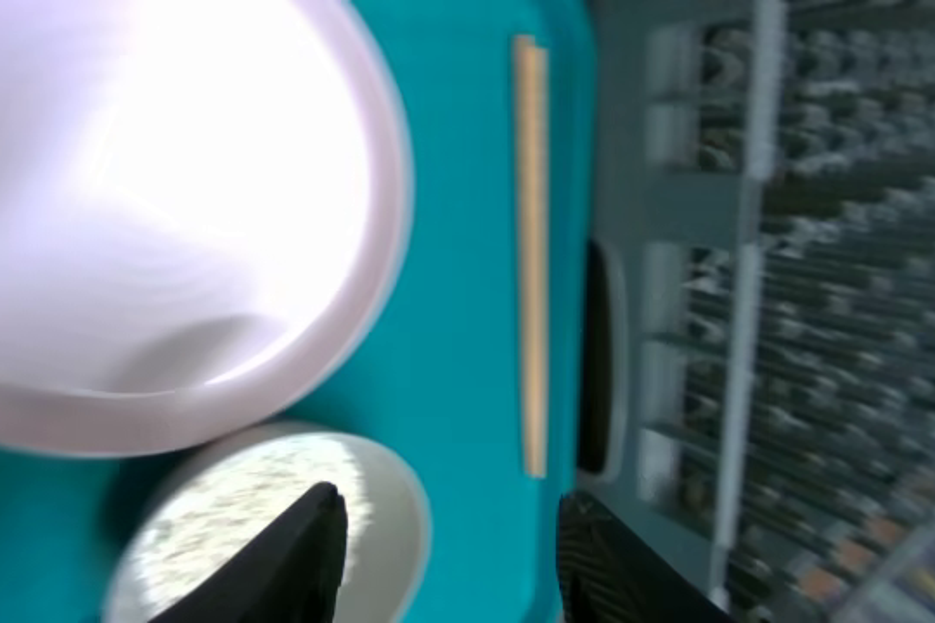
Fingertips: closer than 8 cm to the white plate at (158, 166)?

No.

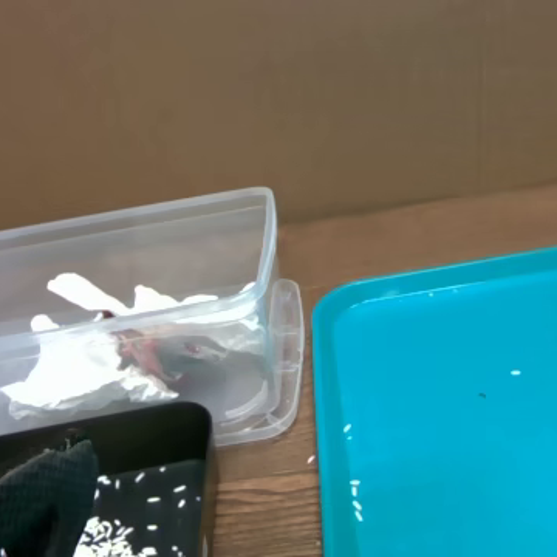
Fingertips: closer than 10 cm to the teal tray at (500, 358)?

No.

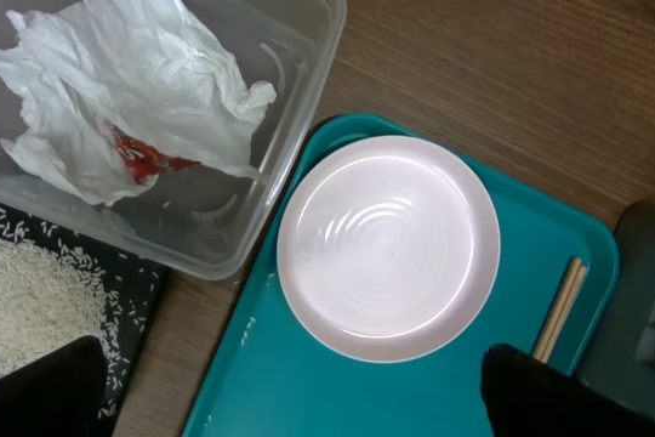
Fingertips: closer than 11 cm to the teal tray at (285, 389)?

No.

